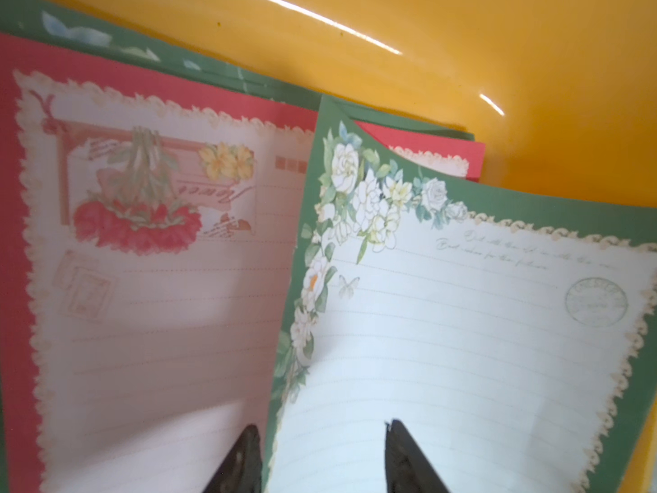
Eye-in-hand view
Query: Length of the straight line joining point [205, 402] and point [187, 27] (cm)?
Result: 11.5 centimetres
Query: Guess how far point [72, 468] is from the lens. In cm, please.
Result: 9.0 centimetres
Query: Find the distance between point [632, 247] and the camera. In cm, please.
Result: 10.9 centimetres
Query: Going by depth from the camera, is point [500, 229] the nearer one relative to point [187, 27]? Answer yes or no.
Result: No
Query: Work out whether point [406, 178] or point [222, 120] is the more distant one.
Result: Point [406, 178]
